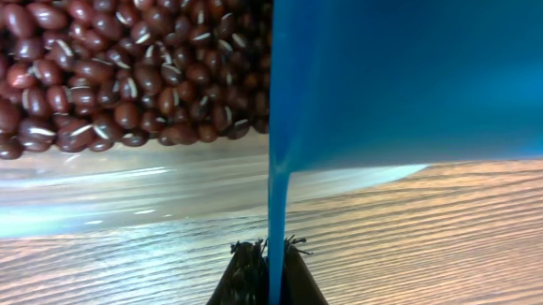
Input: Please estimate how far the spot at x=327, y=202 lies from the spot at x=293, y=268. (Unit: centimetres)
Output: around 9 centimeters
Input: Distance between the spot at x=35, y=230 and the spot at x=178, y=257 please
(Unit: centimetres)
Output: around 7 centimeters
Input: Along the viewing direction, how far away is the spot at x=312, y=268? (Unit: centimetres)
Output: around 18 centimeters
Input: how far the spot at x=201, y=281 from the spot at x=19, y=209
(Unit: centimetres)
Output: around 9 centimeters
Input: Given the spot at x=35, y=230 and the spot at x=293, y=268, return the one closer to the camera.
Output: the spot at x=293, y=268
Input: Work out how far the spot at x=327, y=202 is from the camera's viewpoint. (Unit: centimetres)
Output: around 16 centimeters
